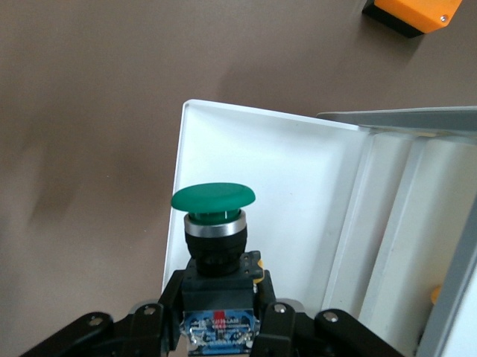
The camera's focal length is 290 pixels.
From the image, estimate how long the green cap really is. Roughly is fine.
Answer:
4 centimetres
